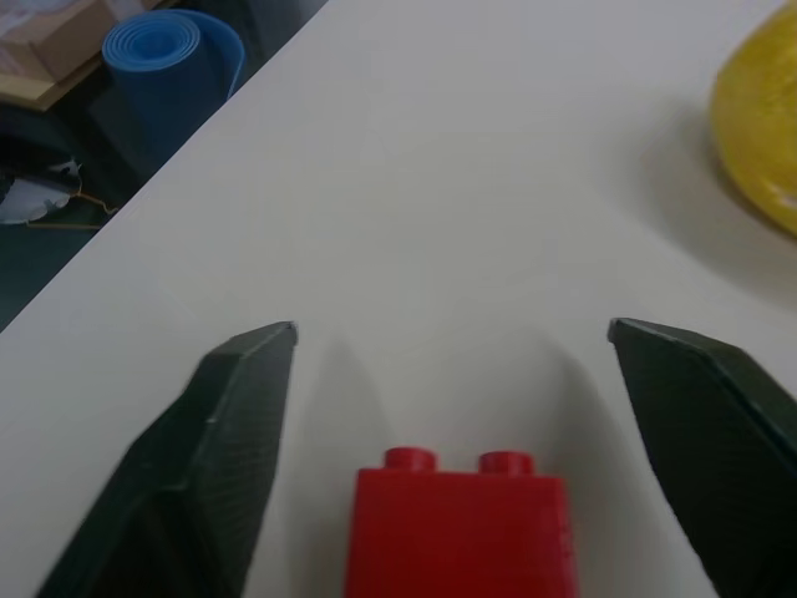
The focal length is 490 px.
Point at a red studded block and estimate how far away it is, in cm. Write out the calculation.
Position in the image: (457, 530)
Endpoints: (351, 522), (568, 522)
Size in the image = 568 − 351 = 217 px
Physical size ≈ 3.4 cm
Depth = focal length × physical size ÷ size in the image = 490 × 3.4 ÷ 217 = 7.7 cm
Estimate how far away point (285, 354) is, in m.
0.092
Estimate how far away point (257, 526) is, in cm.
7.3
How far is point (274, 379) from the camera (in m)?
0.086
